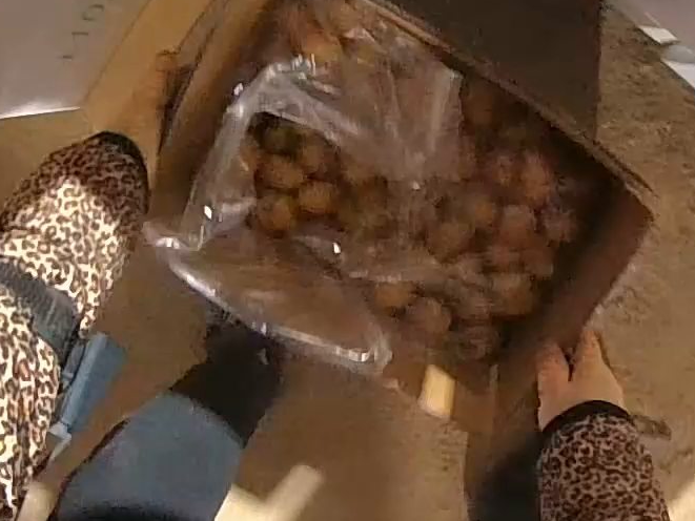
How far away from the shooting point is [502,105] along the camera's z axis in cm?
60.0

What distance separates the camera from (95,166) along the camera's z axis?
0.398 metres

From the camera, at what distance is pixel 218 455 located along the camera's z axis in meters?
0.610

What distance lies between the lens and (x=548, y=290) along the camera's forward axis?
23.79 inches

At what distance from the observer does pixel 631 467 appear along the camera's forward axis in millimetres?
390

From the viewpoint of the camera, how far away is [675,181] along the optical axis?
28.39 inches

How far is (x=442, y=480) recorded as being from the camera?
35.49 inches

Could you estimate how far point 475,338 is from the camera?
0.633 m

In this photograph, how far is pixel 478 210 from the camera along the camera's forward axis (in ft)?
1.984

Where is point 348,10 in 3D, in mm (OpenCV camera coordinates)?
(-2, -215, 529)
